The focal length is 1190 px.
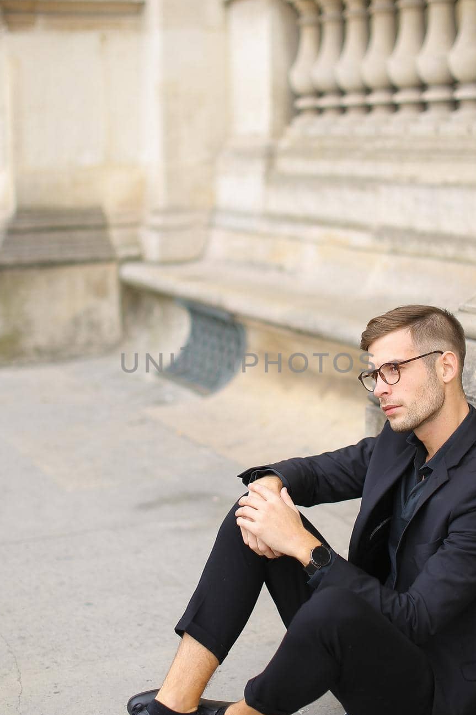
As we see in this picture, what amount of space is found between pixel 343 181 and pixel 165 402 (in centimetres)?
152

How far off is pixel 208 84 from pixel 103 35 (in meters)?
0.71

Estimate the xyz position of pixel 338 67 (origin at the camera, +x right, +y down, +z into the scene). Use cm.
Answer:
(53, -152, 627)

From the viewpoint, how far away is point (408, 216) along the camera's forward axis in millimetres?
5684

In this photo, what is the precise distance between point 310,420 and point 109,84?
2.85 m

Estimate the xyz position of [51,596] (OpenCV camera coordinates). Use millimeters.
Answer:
(-594, 759, 3791)

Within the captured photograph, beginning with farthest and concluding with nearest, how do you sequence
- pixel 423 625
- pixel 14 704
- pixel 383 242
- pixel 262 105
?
pixel 262 105
pixel 383 242
pixel 14 704
pixel 423 625

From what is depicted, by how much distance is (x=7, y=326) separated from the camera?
284 inches

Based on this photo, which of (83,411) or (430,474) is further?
(83,411)

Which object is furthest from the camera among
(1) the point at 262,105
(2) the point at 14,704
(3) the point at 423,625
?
(1) the point at 262,105

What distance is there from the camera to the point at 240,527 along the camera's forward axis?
2.80m

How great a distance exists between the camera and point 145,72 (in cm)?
734

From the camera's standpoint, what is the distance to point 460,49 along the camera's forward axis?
5336 mm

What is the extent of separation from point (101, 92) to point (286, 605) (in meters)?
5.12

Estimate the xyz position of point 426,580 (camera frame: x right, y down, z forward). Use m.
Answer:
(0.40, 0.47, 2.53)

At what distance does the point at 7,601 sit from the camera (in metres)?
3.75

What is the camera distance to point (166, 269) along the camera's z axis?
23.7ft

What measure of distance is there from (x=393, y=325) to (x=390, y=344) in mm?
44

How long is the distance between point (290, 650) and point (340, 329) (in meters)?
2.88

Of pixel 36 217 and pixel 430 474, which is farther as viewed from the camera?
pixel 36 217

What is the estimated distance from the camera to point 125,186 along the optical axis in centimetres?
752

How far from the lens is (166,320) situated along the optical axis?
24.0 ft
